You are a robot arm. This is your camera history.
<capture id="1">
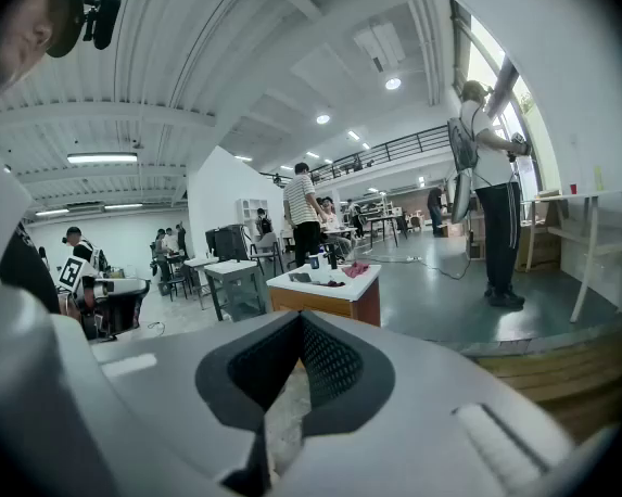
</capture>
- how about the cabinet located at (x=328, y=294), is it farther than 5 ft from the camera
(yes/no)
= no
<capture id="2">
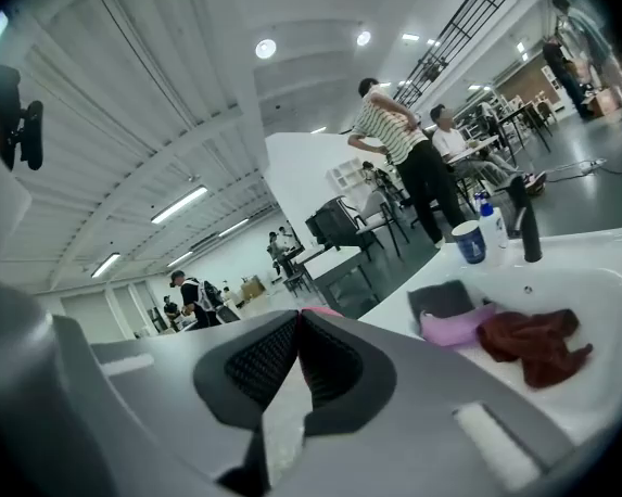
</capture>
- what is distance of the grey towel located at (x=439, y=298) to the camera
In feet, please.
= 1.1
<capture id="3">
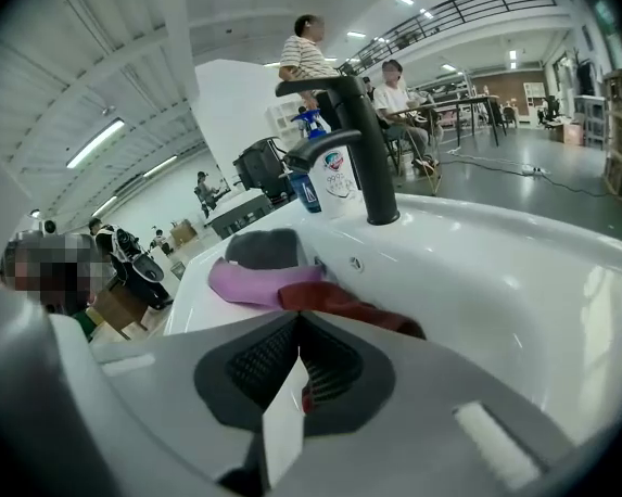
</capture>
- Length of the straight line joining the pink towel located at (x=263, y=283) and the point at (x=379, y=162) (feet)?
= 0.8
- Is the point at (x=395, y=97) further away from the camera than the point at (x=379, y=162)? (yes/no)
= yes
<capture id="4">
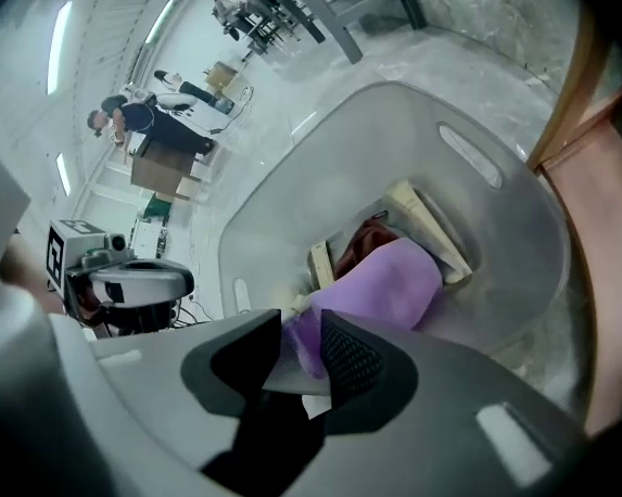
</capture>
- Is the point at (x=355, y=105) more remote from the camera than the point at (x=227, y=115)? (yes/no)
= no
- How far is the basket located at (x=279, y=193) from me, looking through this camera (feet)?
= 0.8
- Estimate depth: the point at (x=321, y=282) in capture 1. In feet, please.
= 3.6
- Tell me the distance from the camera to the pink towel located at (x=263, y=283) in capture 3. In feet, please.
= 0.9
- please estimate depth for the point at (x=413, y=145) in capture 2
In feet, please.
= 3.1
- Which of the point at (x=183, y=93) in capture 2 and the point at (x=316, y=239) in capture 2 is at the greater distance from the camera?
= point at (x=316, y=239) in capture 2
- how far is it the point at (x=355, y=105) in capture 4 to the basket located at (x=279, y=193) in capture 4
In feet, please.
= 0.5
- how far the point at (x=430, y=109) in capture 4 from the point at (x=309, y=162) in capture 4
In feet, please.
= 0.5
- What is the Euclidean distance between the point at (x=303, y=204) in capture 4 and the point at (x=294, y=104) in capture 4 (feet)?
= 2.3
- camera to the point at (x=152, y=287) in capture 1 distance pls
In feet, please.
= 11.9
